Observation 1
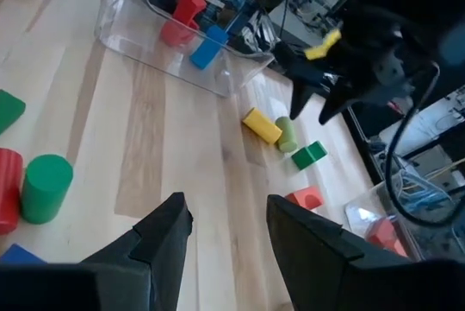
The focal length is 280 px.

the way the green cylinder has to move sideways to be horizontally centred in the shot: right.
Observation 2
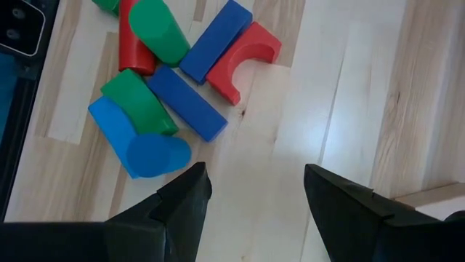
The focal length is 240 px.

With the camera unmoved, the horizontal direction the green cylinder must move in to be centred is right.
